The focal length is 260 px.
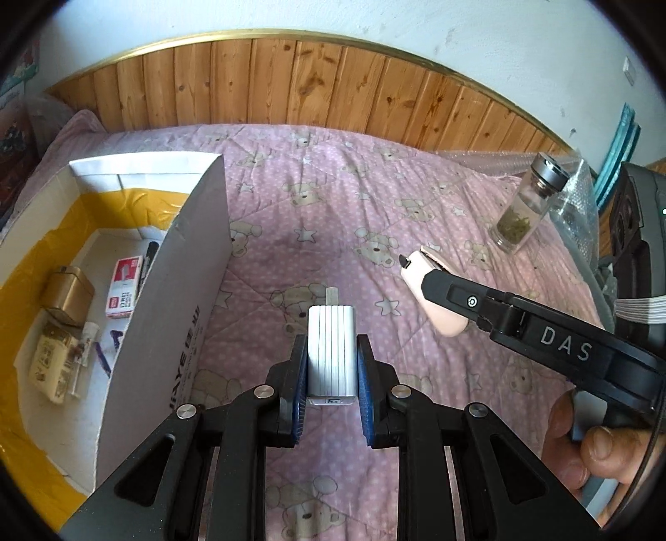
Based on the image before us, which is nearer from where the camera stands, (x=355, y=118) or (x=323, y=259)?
(x=323, y=259)

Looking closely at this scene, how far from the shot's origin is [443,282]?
132 millimetres

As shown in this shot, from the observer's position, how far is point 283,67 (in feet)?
1.281

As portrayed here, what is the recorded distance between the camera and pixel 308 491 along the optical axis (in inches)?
5.80

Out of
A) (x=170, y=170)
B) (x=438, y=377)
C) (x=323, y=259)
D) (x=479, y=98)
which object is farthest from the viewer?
(x=479, y=98)

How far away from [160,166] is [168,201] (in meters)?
0.041

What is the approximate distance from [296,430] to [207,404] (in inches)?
5.91

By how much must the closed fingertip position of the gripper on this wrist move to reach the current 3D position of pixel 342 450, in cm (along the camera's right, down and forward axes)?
(1.1, 10.6, 4.3)

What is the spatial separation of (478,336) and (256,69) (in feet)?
2.000

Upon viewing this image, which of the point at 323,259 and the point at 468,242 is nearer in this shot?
the point at 323,259

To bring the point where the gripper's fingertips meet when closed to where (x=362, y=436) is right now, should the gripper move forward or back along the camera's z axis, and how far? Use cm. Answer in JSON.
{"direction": "forward", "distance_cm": 5.2}

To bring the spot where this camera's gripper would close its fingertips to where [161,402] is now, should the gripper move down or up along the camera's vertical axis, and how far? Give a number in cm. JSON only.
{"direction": "down", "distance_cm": 3.9}

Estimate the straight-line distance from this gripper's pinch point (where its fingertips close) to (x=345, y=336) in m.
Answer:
0.025

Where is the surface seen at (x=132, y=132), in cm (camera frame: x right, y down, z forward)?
(-49.6, -36.1, 42.7)

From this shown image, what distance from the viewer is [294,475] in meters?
0.154

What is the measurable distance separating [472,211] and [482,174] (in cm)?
25.0

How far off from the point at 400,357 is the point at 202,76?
24.91 inches

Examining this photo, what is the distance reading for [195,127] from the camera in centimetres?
45.1

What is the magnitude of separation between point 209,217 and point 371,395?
0.171m

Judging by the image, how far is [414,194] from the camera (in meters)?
0.413

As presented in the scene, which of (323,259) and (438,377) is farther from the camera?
(323,259)

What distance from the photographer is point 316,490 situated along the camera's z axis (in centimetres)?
14.9

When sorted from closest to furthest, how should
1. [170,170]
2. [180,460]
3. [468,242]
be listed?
[180,460] → [170,170] → [468,242]

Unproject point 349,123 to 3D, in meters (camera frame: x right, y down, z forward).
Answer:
(0.044, -0.343, 0.505)

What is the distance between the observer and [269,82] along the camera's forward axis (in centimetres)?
41.6

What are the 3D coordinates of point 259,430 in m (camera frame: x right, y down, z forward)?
(-0.021, 0.046, 0.065)

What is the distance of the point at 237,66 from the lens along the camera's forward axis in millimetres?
376
